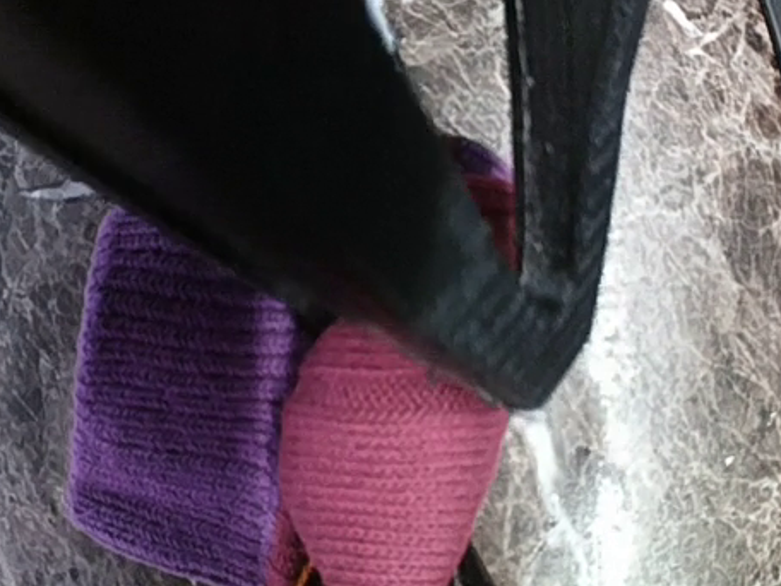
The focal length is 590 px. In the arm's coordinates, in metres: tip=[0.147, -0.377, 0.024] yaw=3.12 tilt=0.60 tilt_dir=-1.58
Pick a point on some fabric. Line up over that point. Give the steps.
Fabric: pixel (389, 448)
Going straight down, the gripper lands at: (397, 552)
Offset right in the picture ≈ -0.001 m
Offset up in the picture ≈ 0.022 m
Picture right, in the arm's axes = (cos(yaw), sin(yaw)) = (cos(3.12), sin(3.12)) = (-1.000, 0.022)
Picture up, in the arm's axes = (-sin(yaw), cos(yaw)) = (-0.022, -1.000)
Move = offset right · picture right + offset up · picture up = -0.001 · (-1.000, 0.022) + 0.022 · (-0.022, -1.000) = (0.001, -0.022) m
Goal = tip + move = (0.147, -0.377) + (0.001, -0.022) = (0.148, -0.399) m
Distance to move = √(0.001² + (-0.022)²) = 0.022 m
Lined up before the move (within 0.02 m)? 0.022 ≥ 0.02, so no
